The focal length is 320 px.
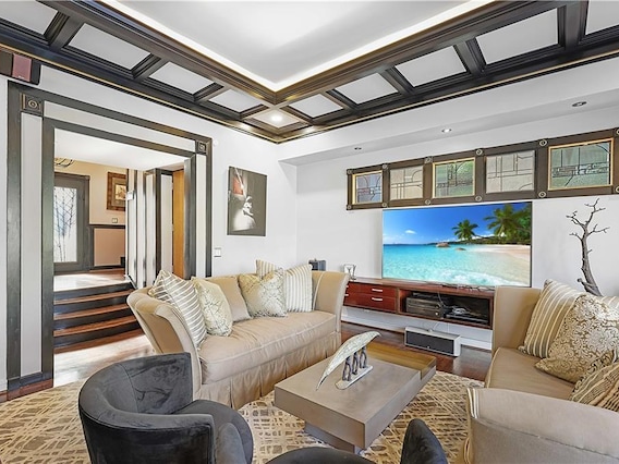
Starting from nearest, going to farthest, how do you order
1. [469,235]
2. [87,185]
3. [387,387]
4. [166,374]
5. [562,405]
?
[562,405] → [166,374] → [387,387] → [469,235] → [87,185]

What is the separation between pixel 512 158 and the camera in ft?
12.1

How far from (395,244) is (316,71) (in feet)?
7.72

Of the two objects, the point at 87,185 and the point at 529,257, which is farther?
the point at 87,185

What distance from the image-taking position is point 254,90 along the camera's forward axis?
11.1ft

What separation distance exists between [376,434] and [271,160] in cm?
404

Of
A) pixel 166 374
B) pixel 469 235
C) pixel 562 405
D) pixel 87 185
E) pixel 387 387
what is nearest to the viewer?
pixel 562 405

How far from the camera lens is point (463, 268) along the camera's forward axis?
12.6 feet

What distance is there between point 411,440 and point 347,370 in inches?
46.3

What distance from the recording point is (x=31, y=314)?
2651 mm

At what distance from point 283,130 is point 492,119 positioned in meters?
2.66

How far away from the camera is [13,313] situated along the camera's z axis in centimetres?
254

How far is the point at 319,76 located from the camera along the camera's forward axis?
322 cm

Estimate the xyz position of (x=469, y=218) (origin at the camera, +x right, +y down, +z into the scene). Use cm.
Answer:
(184, -16, 385)

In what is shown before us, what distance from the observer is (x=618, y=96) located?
2.95 meters

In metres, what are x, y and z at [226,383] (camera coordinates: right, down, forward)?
(-0.62, 1.12, 2.37)

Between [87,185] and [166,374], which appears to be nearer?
[166,374]

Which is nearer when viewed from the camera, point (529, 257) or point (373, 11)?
point (373, 11)

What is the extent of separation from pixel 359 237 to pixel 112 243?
242 inches

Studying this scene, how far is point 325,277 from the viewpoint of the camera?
381 cm

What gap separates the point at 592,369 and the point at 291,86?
3271mm

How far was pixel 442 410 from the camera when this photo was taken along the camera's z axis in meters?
2.43

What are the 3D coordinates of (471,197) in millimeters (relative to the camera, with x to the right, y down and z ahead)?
(1900, -406, 3925)
